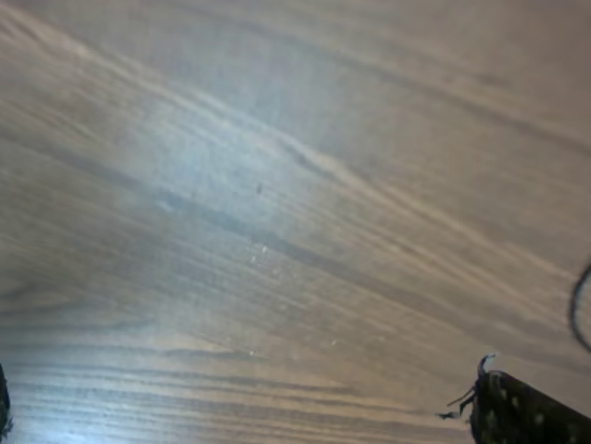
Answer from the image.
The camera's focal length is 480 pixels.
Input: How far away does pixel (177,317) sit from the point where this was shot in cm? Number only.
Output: 34.3
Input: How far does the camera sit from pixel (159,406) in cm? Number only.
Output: 34.5
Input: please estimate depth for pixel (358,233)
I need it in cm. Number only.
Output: 38.7
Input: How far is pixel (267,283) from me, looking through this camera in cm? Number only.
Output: 36.4
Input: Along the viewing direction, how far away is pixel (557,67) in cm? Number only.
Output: 43.8
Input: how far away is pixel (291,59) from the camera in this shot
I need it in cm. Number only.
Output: 35.2
